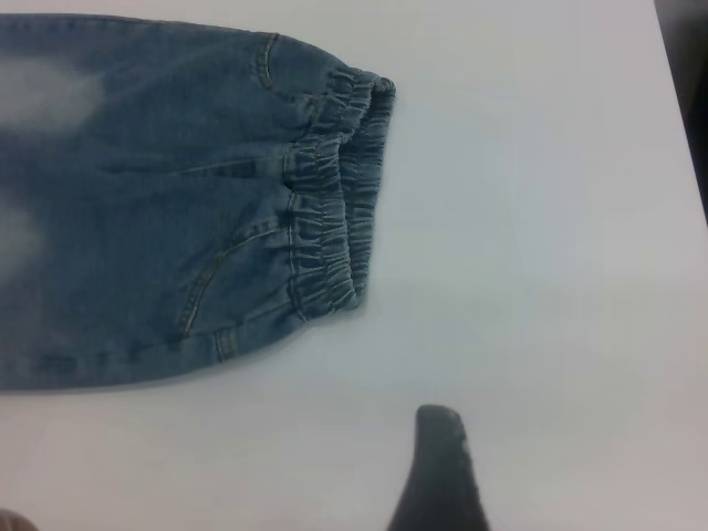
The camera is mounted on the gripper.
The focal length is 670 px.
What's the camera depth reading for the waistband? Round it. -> About 19 inches.
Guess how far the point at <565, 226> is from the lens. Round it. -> About 19 inches.
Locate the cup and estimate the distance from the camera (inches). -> Cup not visible.
